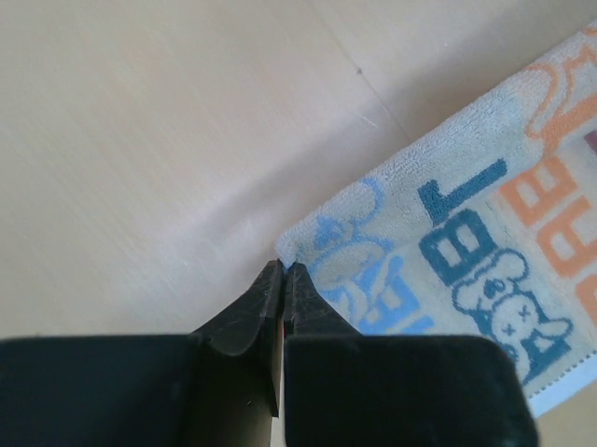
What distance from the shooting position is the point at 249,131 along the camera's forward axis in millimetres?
225

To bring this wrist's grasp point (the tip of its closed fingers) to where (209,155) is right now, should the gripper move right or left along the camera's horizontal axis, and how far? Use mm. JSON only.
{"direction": "left", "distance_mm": 56}

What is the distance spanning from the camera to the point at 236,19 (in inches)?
8.82

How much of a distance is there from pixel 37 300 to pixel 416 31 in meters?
0.296

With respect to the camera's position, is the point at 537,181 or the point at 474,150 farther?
the point at 537,181

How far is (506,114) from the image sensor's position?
18.5 cm

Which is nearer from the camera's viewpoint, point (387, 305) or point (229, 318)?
point (229, 318)

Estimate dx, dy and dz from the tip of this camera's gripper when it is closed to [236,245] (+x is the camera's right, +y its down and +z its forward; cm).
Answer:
(-3.9, -0.3, 7.8)

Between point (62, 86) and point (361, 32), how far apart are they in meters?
0.191

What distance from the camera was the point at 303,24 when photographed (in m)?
0.224

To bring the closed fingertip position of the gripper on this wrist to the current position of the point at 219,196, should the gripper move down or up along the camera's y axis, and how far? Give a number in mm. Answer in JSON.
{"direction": "up", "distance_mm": 34}

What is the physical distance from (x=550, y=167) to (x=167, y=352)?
0.252m

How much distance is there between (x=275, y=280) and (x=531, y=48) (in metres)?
0.226

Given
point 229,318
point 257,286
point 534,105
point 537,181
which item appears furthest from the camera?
point 537,181

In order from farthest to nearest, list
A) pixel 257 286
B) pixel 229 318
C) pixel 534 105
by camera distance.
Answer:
pixel 534 105 > pixel 257 286 > pixel 229 318

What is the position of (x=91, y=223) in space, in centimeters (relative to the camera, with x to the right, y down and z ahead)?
(-13.7, 0.0, 22.5)

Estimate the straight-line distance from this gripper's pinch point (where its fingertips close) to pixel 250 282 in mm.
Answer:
88

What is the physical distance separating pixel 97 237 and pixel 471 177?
226 mm

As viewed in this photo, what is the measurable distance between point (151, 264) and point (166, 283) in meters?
0.015

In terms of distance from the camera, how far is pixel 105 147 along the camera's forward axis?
224 millimetres

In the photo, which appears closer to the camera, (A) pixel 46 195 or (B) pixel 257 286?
(B) pixel 257 286

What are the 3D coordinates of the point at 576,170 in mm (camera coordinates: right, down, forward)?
(163, -33, 220)

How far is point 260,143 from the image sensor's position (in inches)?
8.86

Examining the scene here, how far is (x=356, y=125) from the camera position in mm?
225

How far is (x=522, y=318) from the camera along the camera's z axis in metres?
0.233

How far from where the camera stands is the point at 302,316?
0.282 feet

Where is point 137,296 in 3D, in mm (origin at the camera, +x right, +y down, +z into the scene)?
(-109, 46, 228)
